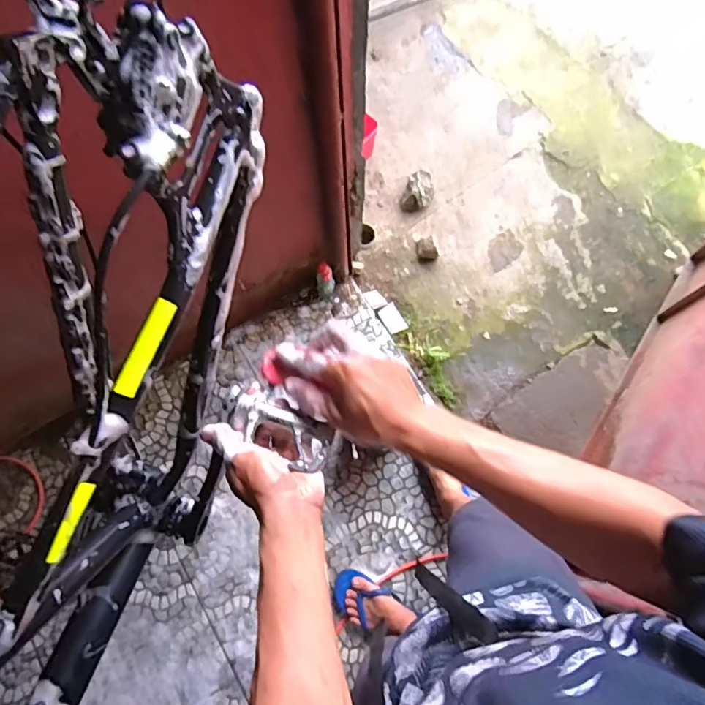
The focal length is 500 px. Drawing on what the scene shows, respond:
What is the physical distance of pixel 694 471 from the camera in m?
0.852

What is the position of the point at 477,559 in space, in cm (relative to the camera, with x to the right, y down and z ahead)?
(18.9, 31.5, 76.2)

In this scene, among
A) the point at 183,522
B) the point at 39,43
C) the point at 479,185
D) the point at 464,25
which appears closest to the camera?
the point at 39,43

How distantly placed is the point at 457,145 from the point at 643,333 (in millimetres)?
857

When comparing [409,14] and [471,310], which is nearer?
[471,310]

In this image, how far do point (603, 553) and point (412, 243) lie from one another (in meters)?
1.311

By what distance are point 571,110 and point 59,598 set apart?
1.989 m

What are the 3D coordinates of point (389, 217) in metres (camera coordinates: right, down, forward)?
(0.120, -0.438, 1.631)

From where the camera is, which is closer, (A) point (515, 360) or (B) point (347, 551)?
(B) point (347, 551)

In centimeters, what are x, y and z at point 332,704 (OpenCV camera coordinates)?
(-1.5, 25.8, 36.7)

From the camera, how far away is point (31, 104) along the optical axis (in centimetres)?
35.1

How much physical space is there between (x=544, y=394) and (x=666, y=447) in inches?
19.35

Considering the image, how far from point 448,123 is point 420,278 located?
0.594m

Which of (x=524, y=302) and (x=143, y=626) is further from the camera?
(x=524, y=302)

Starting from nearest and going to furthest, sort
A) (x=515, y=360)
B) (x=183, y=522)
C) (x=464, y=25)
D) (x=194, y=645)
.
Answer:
(x=183, y=522) < (x=194, y=645) < (x=515, y=360) < (x=464, y=25)

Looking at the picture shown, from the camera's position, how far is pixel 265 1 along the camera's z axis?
0.697 m

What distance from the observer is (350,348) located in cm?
49.7

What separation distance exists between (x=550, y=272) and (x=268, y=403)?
131.0cm

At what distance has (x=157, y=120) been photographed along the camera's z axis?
0.828 ft

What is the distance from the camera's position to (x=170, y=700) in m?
1.207

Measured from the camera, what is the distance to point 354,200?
1240mm

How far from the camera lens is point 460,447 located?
443 millimetres

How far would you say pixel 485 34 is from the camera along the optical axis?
1824 mm
